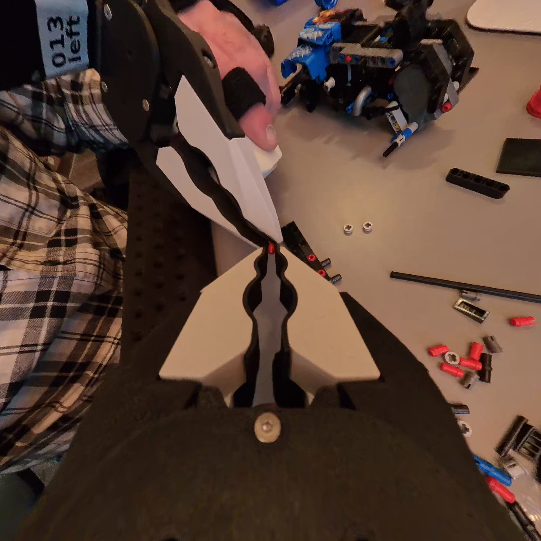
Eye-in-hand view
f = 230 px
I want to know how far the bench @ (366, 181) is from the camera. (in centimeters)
20.8 centimeters.

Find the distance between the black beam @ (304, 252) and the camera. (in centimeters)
19.4 centimeters.

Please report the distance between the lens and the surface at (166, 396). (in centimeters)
5.8 centimeters.

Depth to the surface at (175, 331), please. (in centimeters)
7.6 centimeters.

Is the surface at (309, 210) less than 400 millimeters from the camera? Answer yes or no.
Yes.

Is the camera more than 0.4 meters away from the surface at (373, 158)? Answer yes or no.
No.

